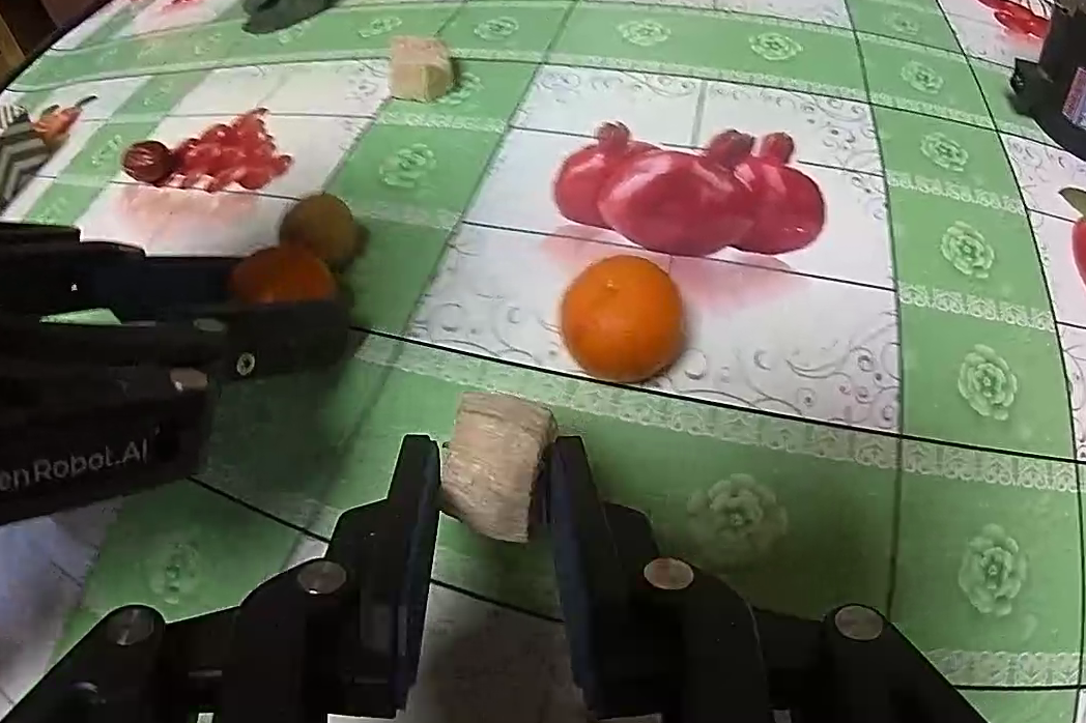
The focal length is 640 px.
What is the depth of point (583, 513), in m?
0.094
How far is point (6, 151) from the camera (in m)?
0.281
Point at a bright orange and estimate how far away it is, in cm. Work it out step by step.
Pixel: (623, 305)
Opposite edges: (619, 256), (624, 382)
Span in pixels = sqrt((624 - 619)^2 + (382 - 256)^2) = 126 px
Real span ≈ 3.0 cm
Depth = focal length * real span / span in pixels = 640 * 3.0 / 126 = 15.2 cm
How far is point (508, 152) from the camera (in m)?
0.221
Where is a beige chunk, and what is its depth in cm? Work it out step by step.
Pixel: (502, 436)
Opposite edges: (478, 531), (512, 398)
Span in pixels = sqrt((512 - 478)^2 + (531 - 398)^2) = 137 px
Real span ≈ 2.5 cm
Depth = focal length * real span / span in pixels = 640 * 2.5 / 137 = 11.7 cm
